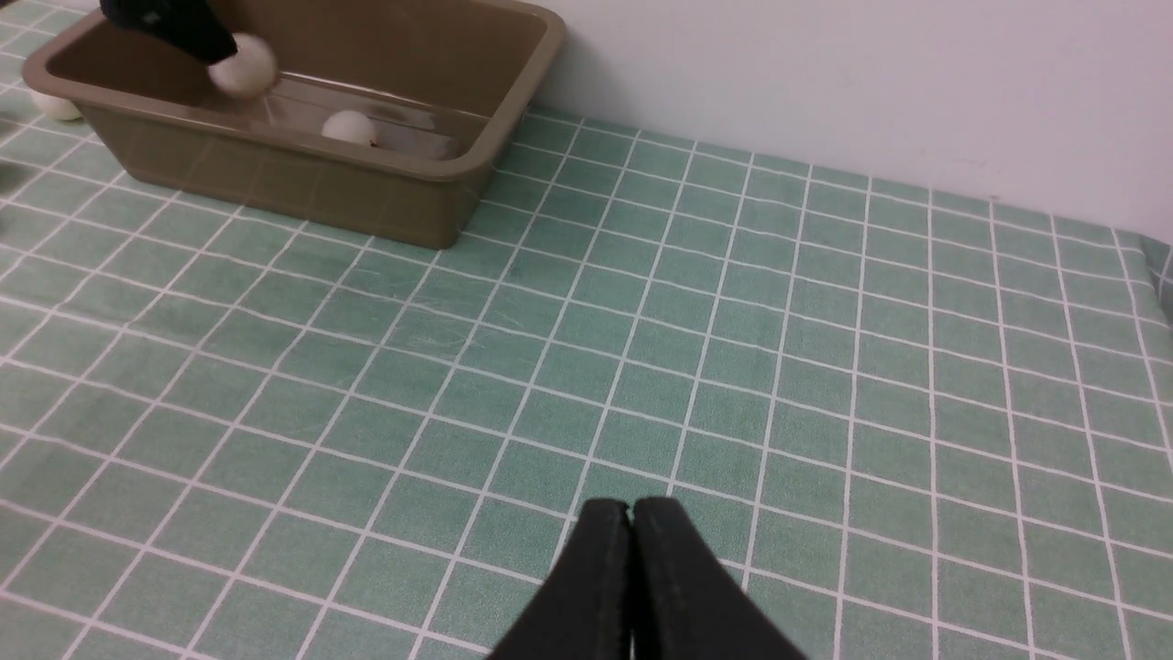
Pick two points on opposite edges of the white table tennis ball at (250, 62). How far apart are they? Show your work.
Physical size ≈ 4.3 cm
Opposite edges: (227, 95), (266, 42)
Apparent size = √((266 - 227)² + (95 - 42)²) = 66 px
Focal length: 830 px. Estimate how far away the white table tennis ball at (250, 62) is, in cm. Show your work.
Distance = focal length · physical size / apparent size = 830 · 4.3 / 66 = 54.1 cm
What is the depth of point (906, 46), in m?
0.615
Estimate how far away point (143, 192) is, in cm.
59.4
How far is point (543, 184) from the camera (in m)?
0.647
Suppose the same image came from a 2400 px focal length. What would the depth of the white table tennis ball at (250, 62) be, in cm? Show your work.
Distance = focal length · physical size / apparent size = 2400 · 4.3 / 66 = 156.4 cm
